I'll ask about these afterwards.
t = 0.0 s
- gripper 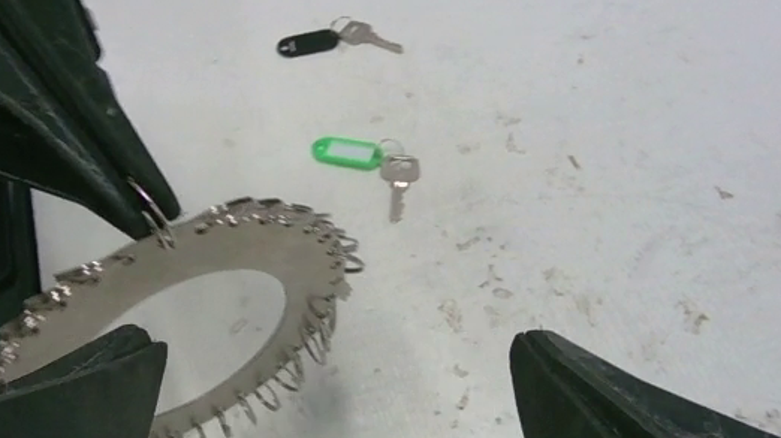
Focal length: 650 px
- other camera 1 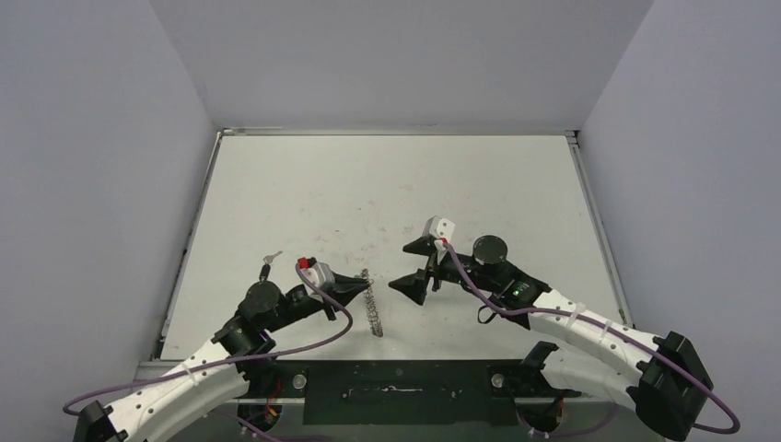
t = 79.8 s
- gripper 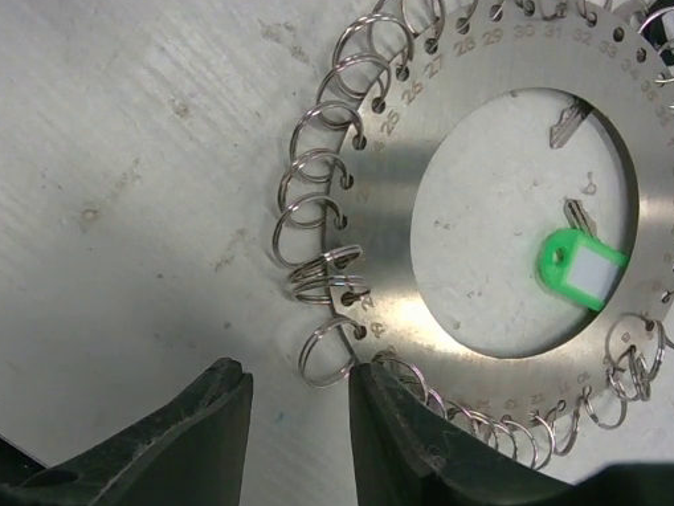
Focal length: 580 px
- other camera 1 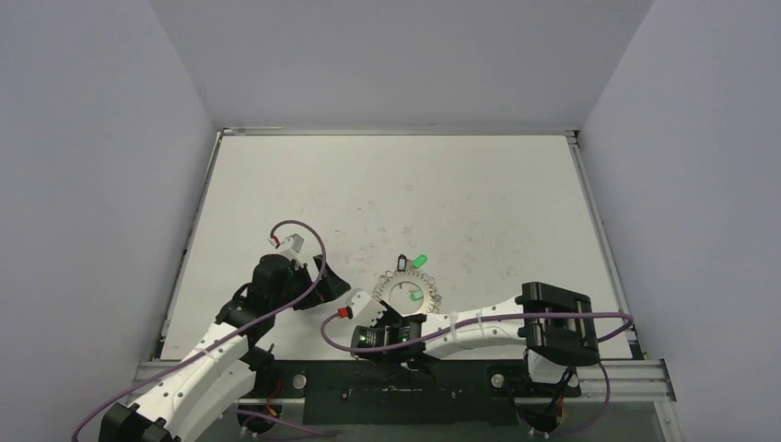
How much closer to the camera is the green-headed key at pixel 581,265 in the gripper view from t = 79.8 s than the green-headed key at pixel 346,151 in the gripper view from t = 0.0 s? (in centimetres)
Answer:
24.4
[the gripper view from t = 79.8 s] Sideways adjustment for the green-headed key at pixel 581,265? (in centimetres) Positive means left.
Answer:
-9.6
